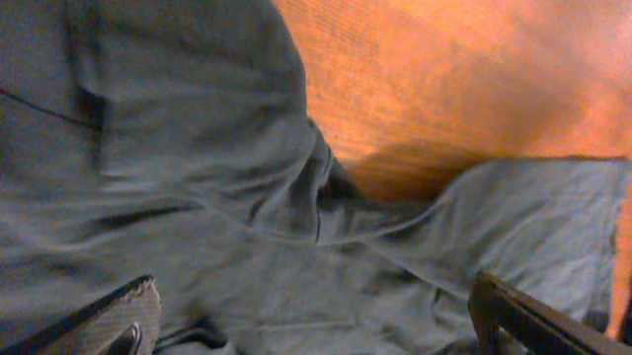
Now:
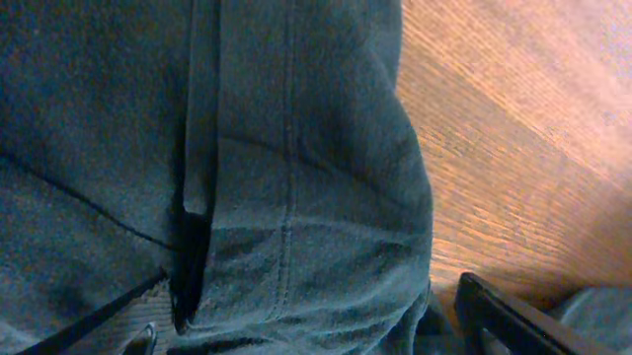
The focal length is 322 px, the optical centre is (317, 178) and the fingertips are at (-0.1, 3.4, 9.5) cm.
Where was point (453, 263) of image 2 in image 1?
[358, 141]
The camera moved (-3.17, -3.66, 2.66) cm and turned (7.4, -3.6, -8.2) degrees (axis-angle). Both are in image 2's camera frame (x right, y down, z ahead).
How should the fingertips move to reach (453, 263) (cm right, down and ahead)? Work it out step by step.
Same point in image 1: (358, 141)
Lens distortion: small
Without the rotation = (358, 141) rotated by (-7.4, 3.6, 8.2) degrees = (380, 190)
Parallax in x = 380 − 453 = -73 px
Pixels from centre = 380 − 317 = 63 px
Depth = (focal length × move right − pixels from centre × move ahead) ÷ parallax = (322 × (-3.17) − 63 × 2.66) ÷ (-73) = (-1020.74 − 167.58) ÷ (-73) = -1188.32 ÷ (-73) = 16.3 cm
Right of the camera ≈ 7.0 cm
Down from the camera ≈ 4.4 cm
Offset = (right, down, depth) − fingertips = (7.0, 4.4, 16.3) − (-0.1, 3.4, 9.5) = (7.1, 1.0, 6.8) cm
Between the fingers? no
